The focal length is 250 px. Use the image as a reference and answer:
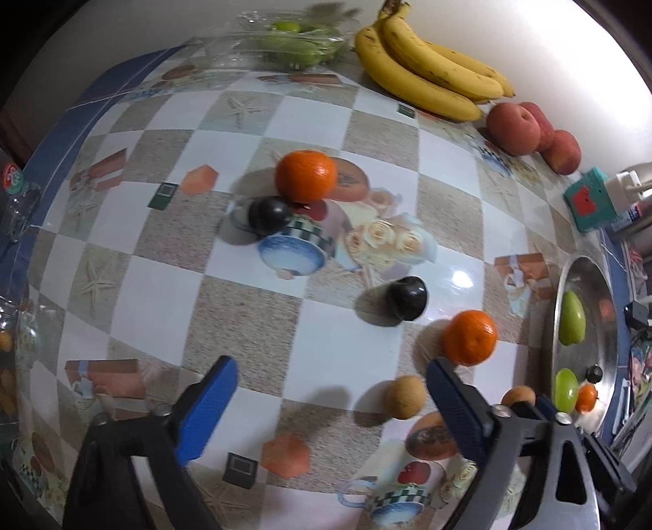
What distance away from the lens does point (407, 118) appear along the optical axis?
203 mm

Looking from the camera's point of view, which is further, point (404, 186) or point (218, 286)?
point (404, 186)

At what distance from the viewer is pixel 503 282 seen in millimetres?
176

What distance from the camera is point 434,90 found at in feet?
0.623

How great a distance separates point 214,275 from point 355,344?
9.9 centimetres

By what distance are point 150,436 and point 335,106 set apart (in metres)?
0.267

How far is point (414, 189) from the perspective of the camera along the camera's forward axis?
0.182m

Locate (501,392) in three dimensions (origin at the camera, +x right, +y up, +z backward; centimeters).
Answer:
(13.9, -8.6, -15.5)

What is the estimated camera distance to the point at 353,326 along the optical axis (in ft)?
0.502

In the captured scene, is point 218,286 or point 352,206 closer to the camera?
point 218,286

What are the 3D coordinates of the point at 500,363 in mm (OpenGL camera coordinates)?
(137, -61, -161)

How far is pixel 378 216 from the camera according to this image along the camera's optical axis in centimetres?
17.3

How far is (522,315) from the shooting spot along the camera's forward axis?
0.173 m

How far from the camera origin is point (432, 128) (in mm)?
205

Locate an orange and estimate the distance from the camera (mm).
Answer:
[470,337], 132 mm

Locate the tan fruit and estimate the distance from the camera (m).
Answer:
(405, 396), 0.126 m

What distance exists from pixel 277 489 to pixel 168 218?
20.1 cm

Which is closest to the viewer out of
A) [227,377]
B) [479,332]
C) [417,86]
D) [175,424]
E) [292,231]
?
[175,424]

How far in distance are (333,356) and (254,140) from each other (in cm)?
17.7
